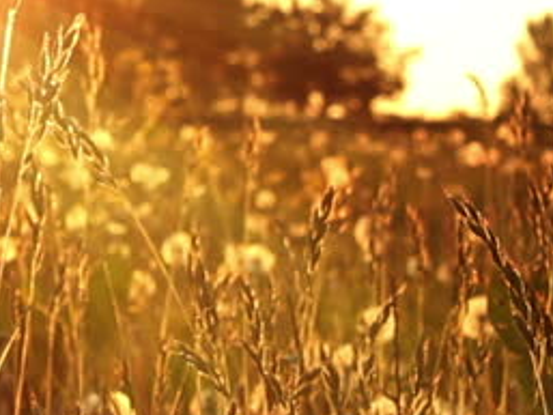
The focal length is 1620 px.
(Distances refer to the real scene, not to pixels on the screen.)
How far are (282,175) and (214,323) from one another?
20.4 ft

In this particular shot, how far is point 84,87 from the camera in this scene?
240 cm

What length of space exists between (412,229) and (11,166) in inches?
127

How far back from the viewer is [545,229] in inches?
54.9

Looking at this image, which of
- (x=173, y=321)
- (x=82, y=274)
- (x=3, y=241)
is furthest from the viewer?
(x=173, y=321)

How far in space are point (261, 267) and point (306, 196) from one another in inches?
122

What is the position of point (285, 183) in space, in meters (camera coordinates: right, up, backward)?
(0.04, 0.11, -7.74)

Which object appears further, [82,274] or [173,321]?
[173,321]

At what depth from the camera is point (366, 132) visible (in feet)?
42.0

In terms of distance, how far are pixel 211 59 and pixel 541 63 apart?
1223 inches

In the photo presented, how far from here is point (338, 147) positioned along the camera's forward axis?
33.5ft

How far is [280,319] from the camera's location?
9.64ft

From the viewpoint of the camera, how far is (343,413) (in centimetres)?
166

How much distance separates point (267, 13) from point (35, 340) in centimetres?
4185

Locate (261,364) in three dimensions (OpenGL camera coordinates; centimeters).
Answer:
(-1, -13, -134)

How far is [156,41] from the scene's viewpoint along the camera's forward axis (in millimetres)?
26314

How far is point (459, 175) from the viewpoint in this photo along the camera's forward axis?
8.31 m

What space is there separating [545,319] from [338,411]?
1.23ft

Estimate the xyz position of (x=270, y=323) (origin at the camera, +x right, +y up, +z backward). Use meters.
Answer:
(-0.01, -0.13, -1.83)

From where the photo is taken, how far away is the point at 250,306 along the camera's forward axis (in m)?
1.40

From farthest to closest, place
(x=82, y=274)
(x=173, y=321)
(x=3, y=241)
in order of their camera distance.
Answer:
1. (x=173, y=321)
2. (x=82, y=274)
3. (x=3, y=241)
